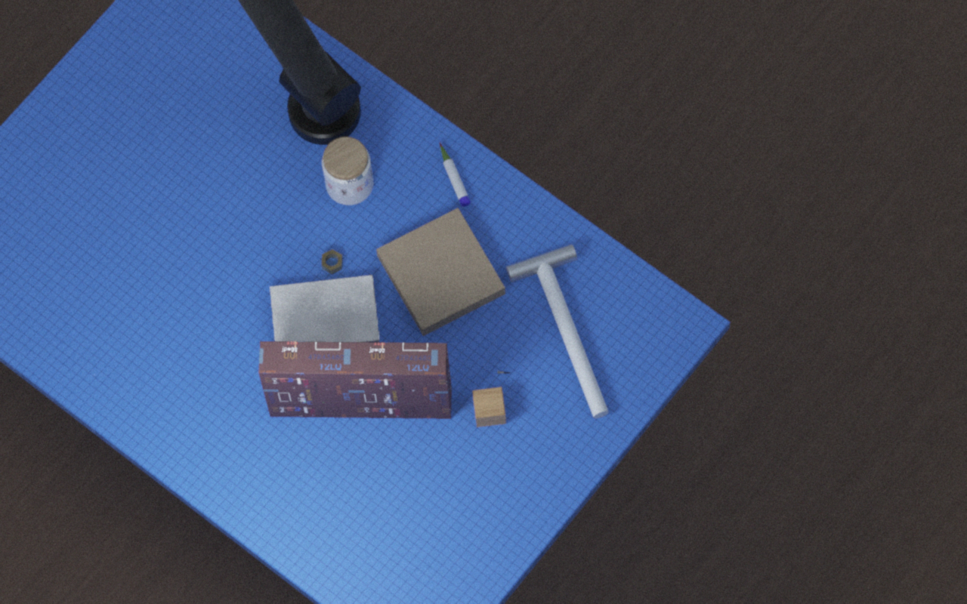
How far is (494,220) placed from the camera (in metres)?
5.407

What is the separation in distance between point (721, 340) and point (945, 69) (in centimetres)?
67.0

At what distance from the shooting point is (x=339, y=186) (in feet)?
17.550

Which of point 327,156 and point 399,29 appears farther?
point 399,29

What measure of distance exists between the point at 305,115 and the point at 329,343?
486 mm

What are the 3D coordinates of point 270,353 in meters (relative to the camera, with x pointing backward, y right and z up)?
(-5.120, -0.322, -0.078)

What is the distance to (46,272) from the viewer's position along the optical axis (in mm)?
5397

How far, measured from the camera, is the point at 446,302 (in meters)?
5.326

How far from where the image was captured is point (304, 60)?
5.177 metres

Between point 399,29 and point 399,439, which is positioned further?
point 399,29

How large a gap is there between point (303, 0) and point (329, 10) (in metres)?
0.054

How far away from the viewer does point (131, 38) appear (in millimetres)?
5541

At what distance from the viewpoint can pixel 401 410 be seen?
5.254 meters

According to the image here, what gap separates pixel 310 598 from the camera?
5202mm

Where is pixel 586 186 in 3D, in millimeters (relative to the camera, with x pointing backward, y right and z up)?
(-6111, 185, 209)

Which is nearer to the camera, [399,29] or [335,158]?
[335,158]

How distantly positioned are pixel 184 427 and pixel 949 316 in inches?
58.20
